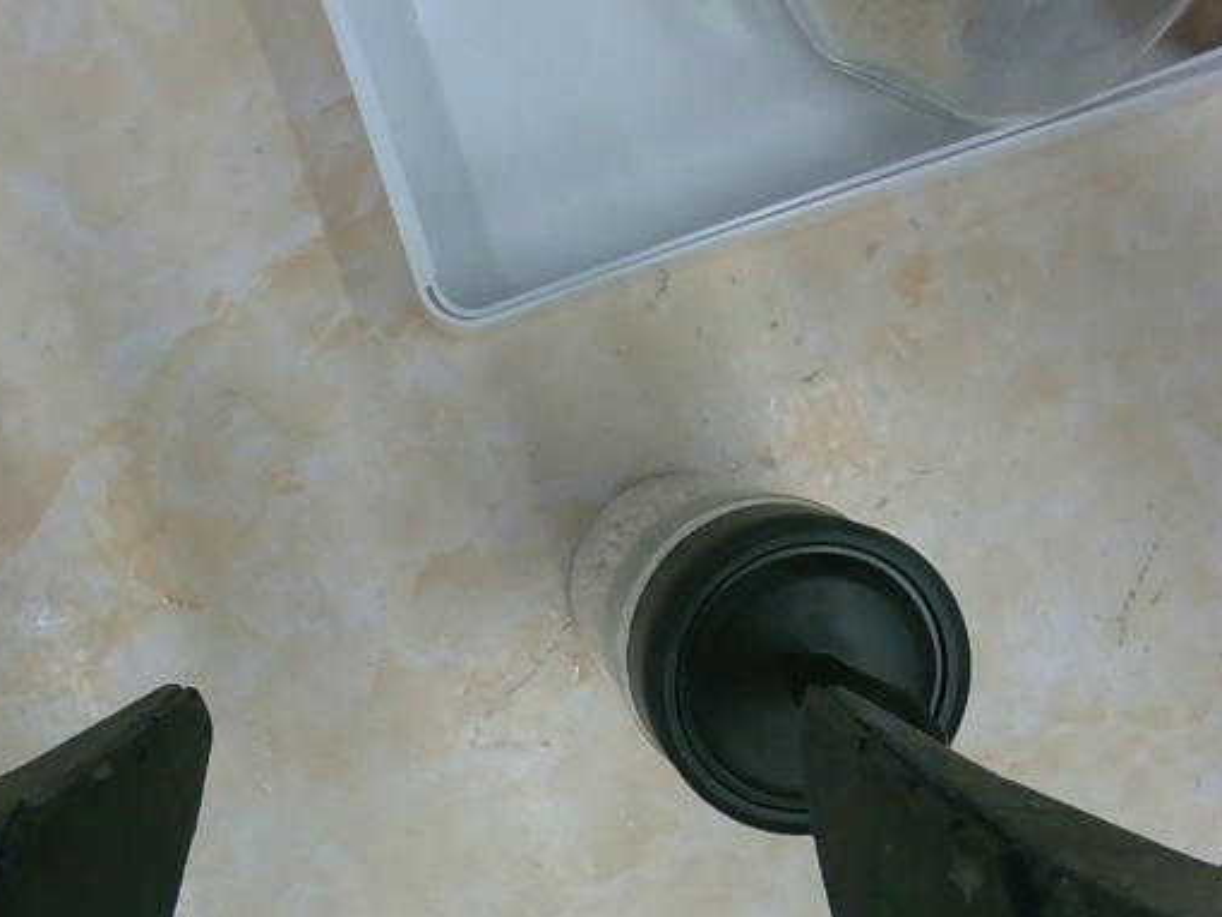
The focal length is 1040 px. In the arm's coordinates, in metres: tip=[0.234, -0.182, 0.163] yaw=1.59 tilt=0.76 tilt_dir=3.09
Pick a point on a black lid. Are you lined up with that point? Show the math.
Black lid: pixel (791, 586)
Going straight down, the gripper lands at: (463, 584)
Gap right in the image: about 0.056 m
Gap up in the image: about 0.013 m
Image right, in the arm's axes = (cos(yaw), sin(yaw)) = (cos(1.59), sin(1.59)) = (-0.019, 1.000)
Image up, in the arm's axes = (-sin(yaw), cos(yaw)) = (-1.000, -0.019)
Move = gap right * image right + gap up * image up = 0.056 * (-0.019, 1.000) + 0.013 * (-1.000, -0.019) = (-0.014, 0.056) m
Goal = tip + move = (0.234, -0.182) + (-0.014, 0.056) = (0.220, -0.126) m
Length of the move = sqrt((-0.014)^2 + 0.056^2) = 0.058 m
Lined up (within 0.02 m)? 0.058 >= 0.02, so no
